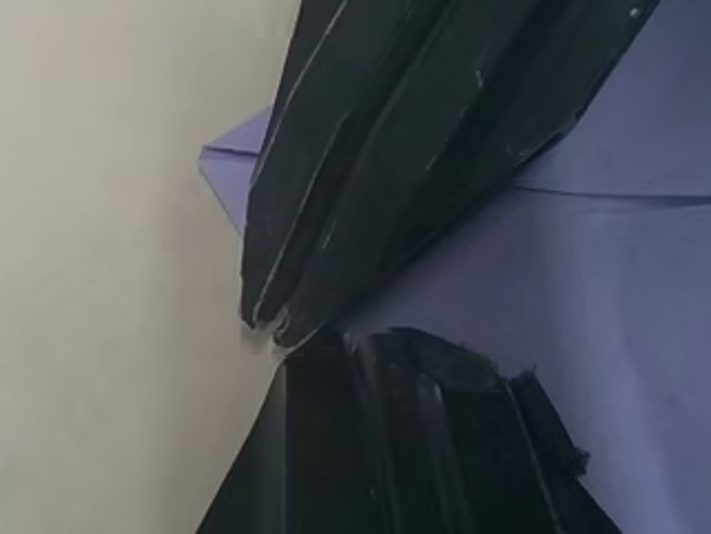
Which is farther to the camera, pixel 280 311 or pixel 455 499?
pixel 280 311

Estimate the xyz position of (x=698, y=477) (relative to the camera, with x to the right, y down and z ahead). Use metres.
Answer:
(0.033, 0.021, 0.086)

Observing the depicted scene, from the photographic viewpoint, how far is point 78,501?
0.293 feet

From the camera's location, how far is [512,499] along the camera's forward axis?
0.212 feet

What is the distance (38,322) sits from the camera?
99 millimetres

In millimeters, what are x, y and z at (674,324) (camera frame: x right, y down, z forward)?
(34, 6, 94)

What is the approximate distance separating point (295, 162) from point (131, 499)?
1.53 inches

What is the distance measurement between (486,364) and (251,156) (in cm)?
4.3

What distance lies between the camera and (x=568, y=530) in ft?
0.21

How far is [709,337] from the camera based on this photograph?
0.09 meters

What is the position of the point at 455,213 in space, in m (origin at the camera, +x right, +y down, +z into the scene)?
(0.009, -0.005, 0.082)

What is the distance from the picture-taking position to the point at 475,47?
7.8 centimetres

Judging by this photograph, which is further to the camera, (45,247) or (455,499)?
(45,247)

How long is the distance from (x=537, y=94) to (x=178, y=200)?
4.6 centimetres

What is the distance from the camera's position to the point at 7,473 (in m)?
0.09

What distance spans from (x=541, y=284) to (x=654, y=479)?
23 millimetres

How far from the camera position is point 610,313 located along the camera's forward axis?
0.10m

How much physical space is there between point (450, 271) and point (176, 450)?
0.118 ft

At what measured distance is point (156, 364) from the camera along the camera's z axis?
0.10m

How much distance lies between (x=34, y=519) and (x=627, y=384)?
6.4 cm
